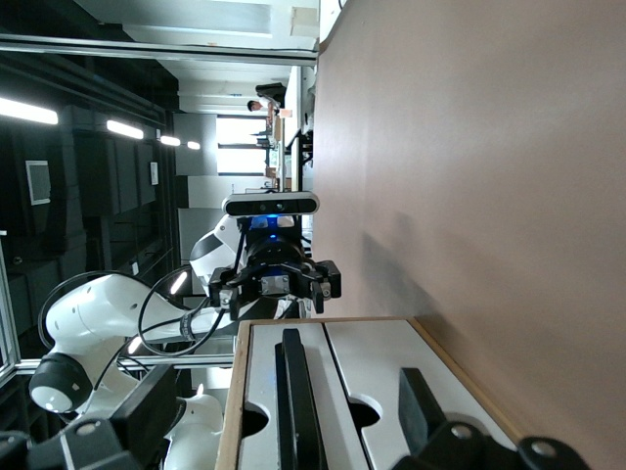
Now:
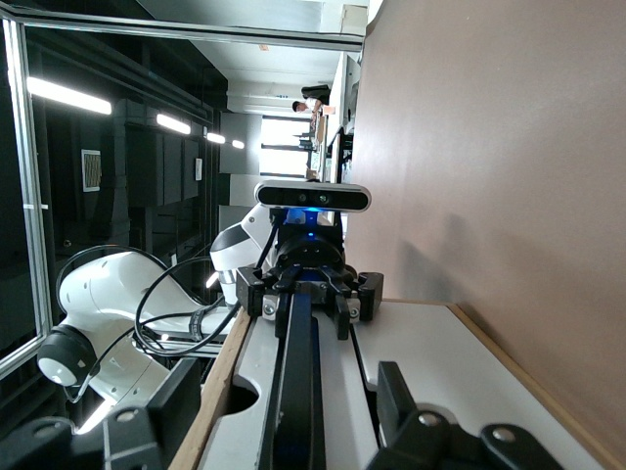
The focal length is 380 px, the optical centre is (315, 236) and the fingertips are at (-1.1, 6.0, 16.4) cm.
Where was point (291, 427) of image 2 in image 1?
[306, 444]
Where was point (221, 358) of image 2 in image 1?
[232, 388]
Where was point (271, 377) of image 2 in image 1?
[275, 401]
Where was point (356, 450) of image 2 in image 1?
[348, 454]
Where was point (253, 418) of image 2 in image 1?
[268, 436]
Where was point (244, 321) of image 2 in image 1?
[243, 352]
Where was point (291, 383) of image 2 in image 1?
[299, 407]
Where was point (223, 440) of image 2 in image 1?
[249, 456]
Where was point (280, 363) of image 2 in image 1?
[285, 390]
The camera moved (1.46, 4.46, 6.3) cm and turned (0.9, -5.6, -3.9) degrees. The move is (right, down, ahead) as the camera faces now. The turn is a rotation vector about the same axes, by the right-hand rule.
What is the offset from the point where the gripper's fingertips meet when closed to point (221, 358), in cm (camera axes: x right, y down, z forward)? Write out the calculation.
Same point in image 1: (232, 388)
Lens distortion: small
Without the rotation = (232, 388) rotated by (-0.9, 5.6, 3.9) degrees = (260, 388)
Parallax in x = 260 - 221 = 39 px
Pixels from centre = 260 - 315 = -55 px
Depth = (focal length × move right - pixels from centre × move ahead) / parallax = (380 × 1.46 - (-55) × 6.3) / 39 = (554.8 - (-346.5)) / 39 = 901.3 / 39 = 23.1 cm
Right of the camera = (x - centre x) × depth / focal length = (221 - 315) × 23.1 / 380 = -5.7 cm
Down from the camera = (y - centre y) × depth / focal length = (358 - 236) × 23.1 / 380 = 7.4 cm
From the fingertips = (right, down, depth) - fingertips = (-5.7, 7.4, 23.1) - (-1.1, 6.0, 16.4) = (-4.6, 1.4, 6.7) cm
Between the fingers? no
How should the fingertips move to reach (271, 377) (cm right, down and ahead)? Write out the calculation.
Same point in image 1: (275, 401)
Lens distortion: small
Without the rotation = (275, 401) rotated by (-0.9, 5.6, 3.9) degrees = (301, 405)
Parallax in x = 301 - 271 = 30 px
Pixels from centre = 301 - 315 = -14 px
Depth = (focal length × move right - pixels from centre × move ahead) / parallax = (380 × 1.46 - (-14) × 6.3) / 30 = (554.8 - (-88.2)) / 30 = 643 / 30 = 21.4 cm
Right of the camera = (x - centre x) × depth / focal length = (271 - 315) × 21.4 / 380 = -2.5 cm
Down from the camera = (y - centre y) × depth / focal length = (377 - 236) × 21.4 / 380 = 7.9 cm
From the fingertips = (right, down, depth) - fingertips = (-2.5, 7.9, 21.4) - (-1.1, 6.0, 16.4) = (-1.4, 1.9, 5.0) cm
Between the fingers? no
